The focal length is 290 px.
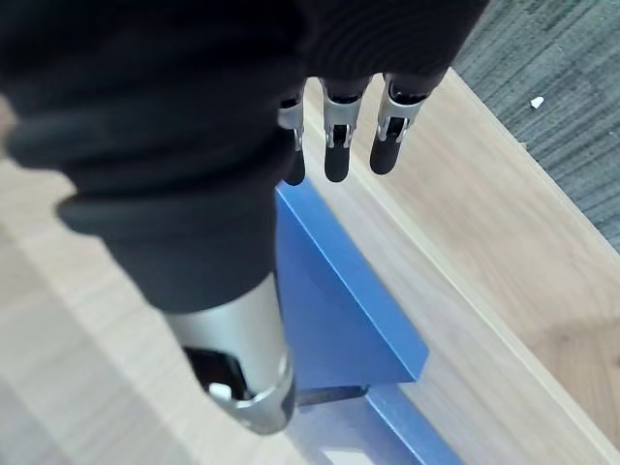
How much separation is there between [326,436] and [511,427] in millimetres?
198

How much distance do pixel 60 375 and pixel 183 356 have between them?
0.470ft

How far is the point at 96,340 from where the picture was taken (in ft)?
1.288

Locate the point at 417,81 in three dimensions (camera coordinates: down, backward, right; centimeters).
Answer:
(-5.6, -10.1, 4.0)

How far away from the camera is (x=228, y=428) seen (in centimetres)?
41.6

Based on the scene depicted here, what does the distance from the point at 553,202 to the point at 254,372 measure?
1.928ft

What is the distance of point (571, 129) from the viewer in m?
0.466

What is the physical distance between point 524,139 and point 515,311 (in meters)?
0.327

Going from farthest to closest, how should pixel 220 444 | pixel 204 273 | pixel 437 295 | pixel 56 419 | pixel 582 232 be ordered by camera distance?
1. pixel 582 232
2. pixel 220 444
3. pixel 56 419
4. pixel 437 295
5. pixel 204 273

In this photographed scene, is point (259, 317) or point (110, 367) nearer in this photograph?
point (259, 317)

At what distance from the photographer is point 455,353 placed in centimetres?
24.9

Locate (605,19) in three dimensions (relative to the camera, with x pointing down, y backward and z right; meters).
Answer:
(-0.312, -0.385, 0.424)

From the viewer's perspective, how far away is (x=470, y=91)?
509 mm

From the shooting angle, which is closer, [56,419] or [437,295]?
[437,295]

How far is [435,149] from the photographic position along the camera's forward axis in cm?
53.8

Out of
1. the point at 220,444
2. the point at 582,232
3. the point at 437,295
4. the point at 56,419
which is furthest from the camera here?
the point at 582,232

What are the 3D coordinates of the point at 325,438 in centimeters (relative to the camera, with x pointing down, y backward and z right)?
(23.9, -36.1, 2.9)

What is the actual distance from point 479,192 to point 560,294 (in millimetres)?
235

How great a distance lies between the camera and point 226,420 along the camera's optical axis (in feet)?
1.376

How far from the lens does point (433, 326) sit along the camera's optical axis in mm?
251

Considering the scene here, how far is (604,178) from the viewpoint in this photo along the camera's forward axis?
1.537 ft

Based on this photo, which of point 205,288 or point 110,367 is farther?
point 110,367

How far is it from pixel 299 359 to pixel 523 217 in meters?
0.459
